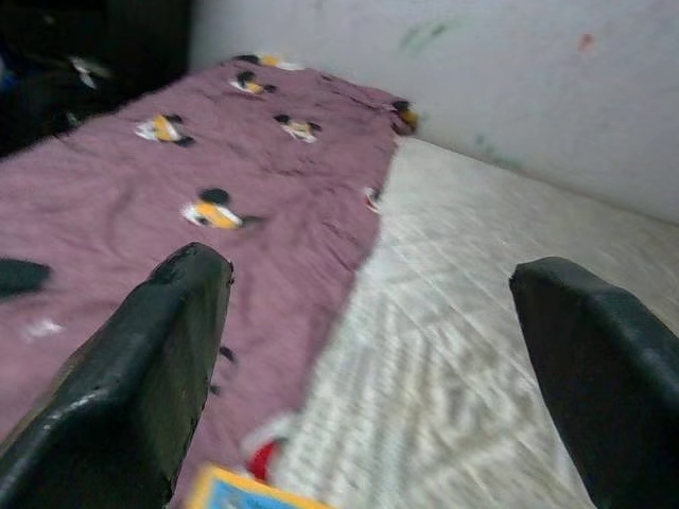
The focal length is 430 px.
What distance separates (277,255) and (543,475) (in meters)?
0.442

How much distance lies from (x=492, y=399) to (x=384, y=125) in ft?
2.847

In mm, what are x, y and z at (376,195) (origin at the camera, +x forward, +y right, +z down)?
(914, 77, -119)

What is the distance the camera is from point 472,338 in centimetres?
65.0

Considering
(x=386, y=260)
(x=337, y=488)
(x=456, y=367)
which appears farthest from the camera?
(x=386, y=260)

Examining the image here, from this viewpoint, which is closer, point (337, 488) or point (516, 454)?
point (337, 488)

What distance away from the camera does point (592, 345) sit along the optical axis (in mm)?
72

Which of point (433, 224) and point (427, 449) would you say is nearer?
point (427, 449)

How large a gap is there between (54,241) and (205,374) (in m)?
0.599

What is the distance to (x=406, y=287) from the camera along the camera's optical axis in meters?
0.712

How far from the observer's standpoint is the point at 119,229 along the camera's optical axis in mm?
626

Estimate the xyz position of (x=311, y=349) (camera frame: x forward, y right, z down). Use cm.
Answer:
(52.1, -3.3, 11.6)

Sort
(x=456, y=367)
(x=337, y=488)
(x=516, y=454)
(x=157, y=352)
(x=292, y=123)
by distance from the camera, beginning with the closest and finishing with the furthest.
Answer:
(x=157, y=352) → (x=337, y=488) → (x=516, y=454) → (x=456, y=367) → (x=292, y=123)

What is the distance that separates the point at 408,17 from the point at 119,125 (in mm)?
810

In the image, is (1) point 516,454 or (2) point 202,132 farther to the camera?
(2) point 202,132

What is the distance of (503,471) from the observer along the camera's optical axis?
485mm

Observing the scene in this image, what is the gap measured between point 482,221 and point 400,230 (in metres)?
0.241

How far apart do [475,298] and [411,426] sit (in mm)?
303

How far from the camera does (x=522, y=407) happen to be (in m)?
0.566

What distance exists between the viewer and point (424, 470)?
0.463m

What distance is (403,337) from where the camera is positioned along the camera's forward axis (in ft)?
2.020

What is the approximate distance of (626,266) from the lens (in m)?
0.987

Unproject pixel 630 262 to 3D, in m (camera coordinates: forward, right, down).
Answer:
(1.016, 0.681, 0.023)
